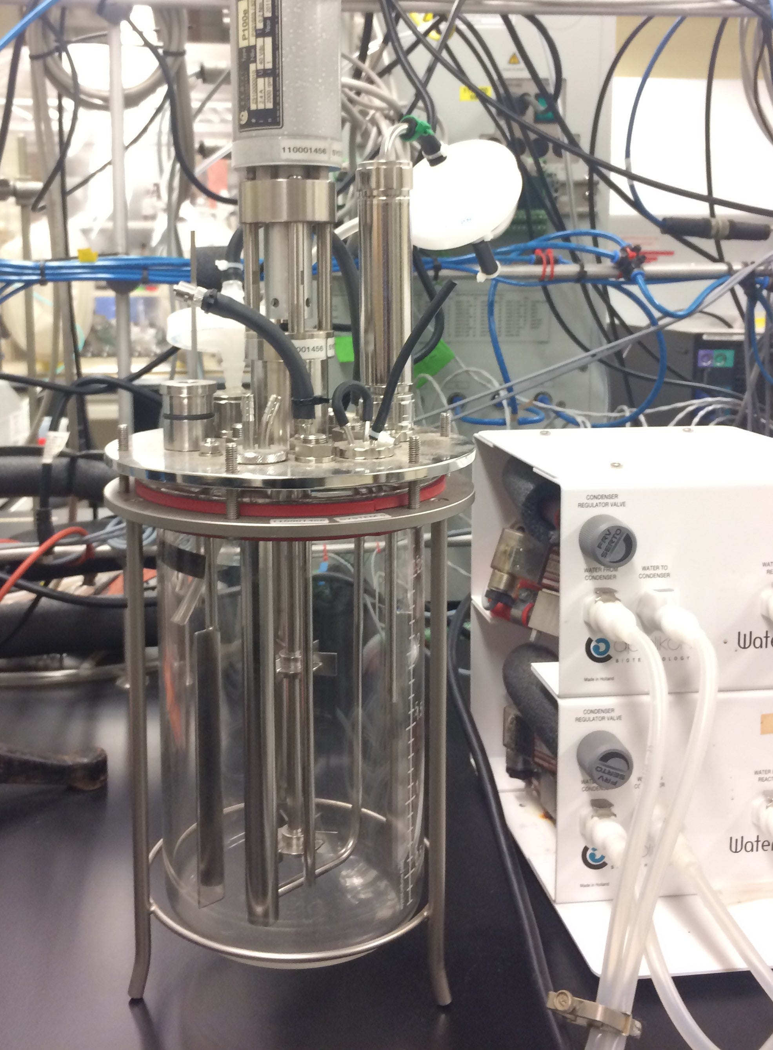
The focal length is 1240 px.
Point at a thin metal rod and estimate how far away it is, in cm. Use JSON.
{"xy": [440, 763], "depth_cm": 60.9}
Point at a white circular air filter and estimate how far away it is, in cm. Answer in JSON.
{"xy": [464, 195], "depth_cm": 65.0}
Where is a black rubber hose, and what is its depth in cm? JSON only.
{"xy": [408, 355], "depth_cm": 60.4}
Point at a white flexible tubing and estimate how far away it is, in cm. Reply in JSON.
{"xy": [668, 827], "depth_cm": 60.2}
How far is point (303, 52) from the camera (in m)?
0.571
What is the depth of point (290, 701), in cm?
63.3
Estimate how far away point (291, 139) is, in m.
0.577
